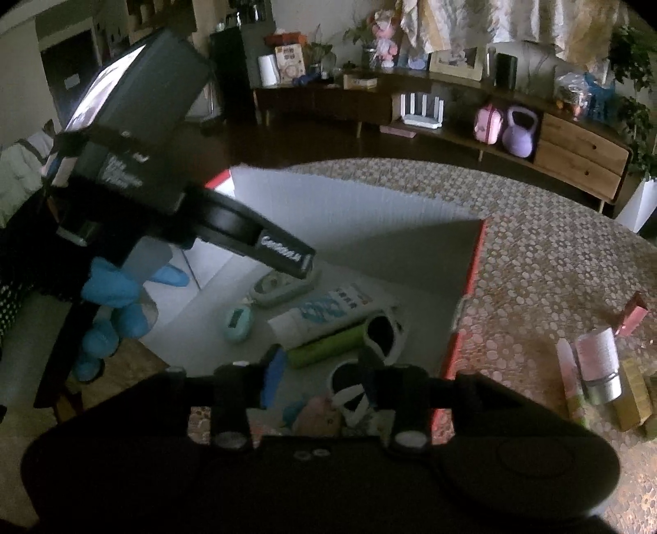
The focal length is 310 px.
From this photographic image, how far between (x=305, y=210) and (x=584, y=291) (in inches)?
14.54

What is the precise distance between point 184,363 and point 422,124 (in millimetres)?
1776

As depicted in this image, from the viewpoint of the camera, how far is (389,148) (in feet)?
5.597

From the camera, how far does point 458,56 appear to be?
1.299 m

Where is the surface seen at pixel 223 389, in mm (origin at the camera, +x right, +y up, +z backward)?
(-27, -30, -79)

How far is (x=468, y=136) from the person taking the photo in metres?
1.445

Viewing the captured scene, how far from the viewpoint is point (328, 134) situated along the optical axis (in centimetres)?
195.3

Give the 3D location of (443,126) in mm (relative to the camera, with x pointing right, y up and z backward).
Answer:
(717, 914, -1551)

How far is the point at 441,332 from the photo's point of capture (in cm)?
27.5

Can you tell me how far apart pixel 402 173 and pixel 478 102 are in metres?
1.490

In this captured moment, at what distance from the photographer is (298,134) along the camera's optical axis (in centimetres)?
201.5

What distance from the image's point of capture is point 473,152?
1612 mm

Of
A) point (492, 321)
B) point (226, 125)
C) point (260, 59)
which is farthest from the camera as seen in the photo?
point (226, 125)

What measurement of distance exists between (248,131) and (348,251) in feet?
7.651

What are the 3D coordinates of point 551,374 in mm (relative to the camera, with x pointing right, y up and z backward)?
(225, -92, -228)

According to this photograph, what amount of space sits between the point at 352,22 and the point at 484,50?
0.899 meters

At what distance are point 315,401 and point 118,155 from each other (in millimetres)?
200

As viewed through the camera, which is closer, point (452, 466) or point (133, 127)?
point (452, 466)

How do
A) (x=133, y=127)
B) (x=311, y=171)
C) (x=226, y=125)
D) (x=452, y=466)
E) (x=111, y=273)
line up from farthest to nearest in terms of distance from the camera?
(x=226, y=125) → (x=311, y=171) → (x=111, y=273) → (x=133, y=127) → (x=452, y=466)

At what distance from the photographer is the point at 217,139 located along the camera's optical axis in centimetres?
221.4

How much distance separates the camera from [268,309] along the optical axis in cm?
31.5

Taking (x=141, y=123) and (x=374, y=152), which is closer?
(x=141, y=123)

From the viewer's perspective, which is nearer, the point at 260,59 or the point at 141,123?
the point at 141,123
